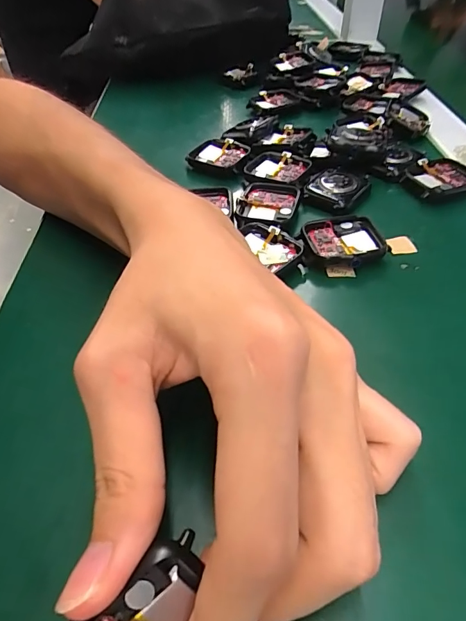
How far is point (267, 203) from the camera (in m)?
0.265
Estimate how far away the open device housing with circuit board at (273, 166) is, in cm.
29.5
